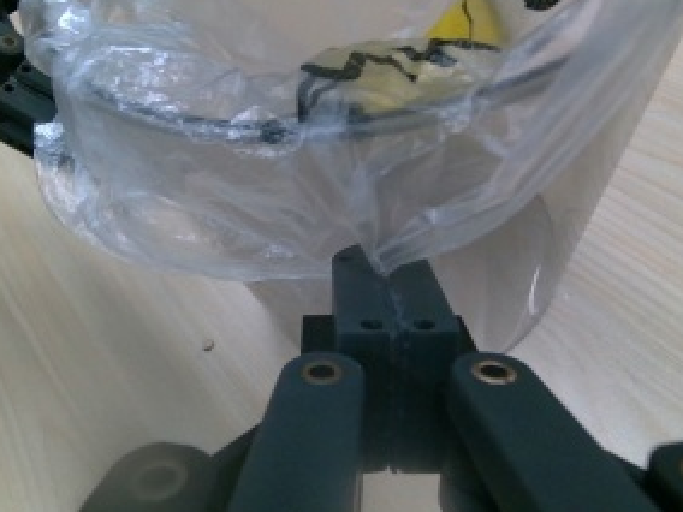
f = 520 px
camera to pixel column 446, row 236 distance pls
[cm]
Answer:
9.9 cm.
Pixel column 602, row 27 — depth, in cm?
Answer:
It's about 7.7 cm away.
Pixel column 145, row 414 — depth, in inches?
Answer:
Pixel column 145, row 414 sits about 9.1 in away.
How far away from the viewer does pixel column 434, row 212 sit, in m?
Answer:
0.095 m.
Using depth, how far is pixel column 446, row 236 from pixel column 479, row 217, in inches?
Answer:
The distance is about 0.3 in.
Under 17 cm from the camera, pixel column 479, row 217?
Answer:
yes
